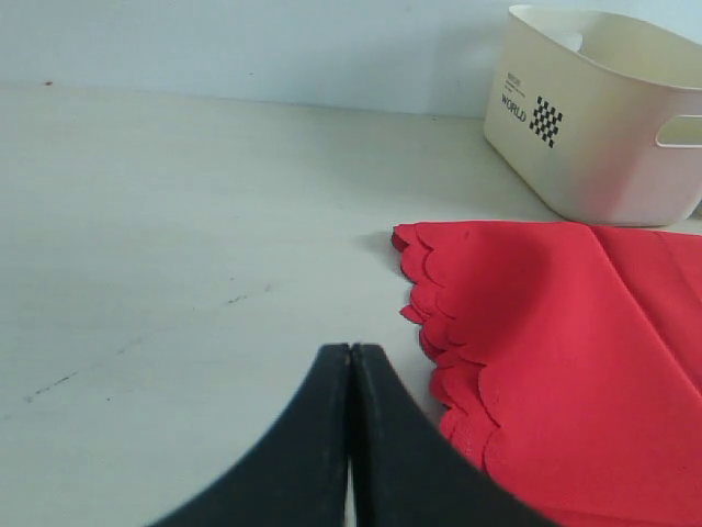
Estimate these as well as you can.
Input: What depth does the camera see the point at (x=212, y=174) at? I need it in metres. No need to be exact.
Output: About 0.50 metres.
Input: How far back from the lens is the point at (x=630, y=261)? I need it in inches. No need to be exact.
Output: About 17 inches.
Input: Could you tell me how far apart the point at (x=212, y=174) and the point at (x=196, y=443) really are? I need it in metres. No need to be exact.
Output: About 0.28 metres.
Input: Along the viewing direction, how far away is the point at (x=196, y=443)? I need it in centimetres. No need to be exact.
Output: About 28 centimetres.
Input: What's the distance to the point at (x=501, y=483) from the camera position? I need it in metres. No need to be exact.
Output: About 0.28 metres.
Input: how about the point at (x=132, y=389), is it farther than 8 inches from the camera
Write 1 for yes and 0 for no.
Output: 1
